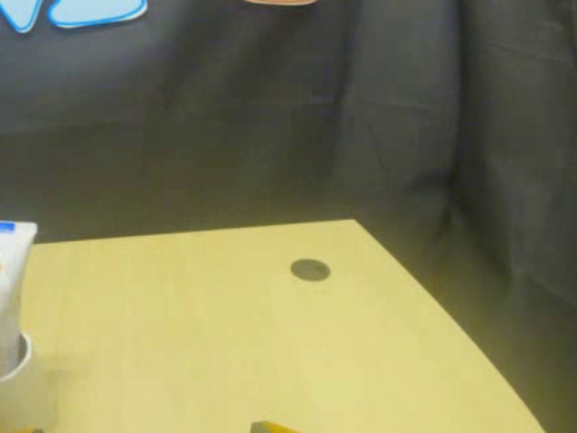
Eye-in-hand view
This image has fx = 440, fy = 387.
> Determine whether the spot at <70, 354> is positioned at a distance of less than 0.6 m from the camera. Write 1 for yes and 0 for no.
1
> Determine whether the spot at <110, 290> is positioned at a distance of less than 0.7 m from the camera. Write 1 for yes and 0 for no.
1
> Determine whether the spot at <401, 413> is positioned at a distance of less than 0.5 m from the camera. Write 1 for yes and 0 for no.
1
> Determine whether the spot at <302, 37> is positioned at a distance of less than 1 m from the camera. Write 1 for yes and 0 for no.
1
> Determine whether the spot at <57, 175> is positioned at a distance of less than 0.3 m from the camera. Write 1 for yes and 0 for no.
0
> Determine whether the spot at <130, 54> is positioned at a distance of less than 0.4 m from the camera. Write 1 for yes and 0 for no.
0
